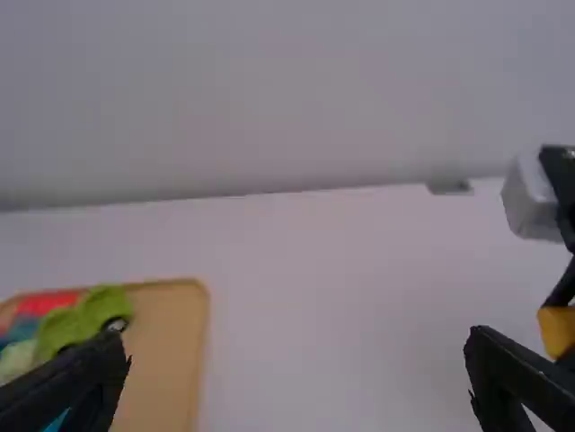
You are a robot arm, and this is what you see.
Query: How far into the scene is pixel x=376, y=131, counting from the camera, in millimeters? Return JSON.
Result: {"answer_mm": 525}
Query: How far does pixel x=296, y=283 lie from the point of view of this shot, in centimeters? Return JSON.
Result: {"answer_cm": 44.0}
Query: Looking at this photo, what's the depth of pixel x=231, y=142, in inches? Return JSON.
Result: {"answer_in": 20.9}
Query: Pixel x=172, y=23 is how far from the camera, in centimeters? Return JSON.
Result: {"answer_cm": 41.4}
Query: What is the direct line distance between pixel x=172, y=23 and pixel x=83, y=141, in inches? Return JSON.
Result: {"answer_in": 9.1}
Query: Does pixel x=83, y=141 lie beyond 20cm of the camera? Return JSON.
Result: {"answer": true}
